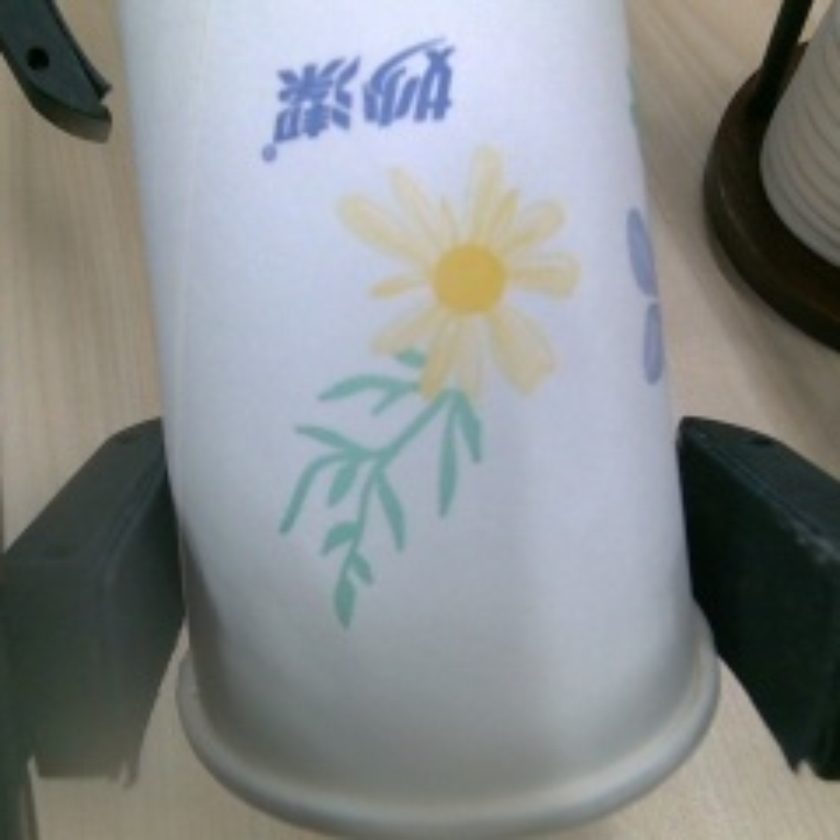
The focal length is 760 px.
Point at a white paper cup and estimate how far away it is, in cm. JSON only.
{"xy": [449, 670], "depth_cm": 5.7}
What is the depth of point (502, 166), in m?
0.056
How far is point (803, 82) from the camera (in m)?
0.172
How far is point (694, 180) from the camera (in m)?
0.212
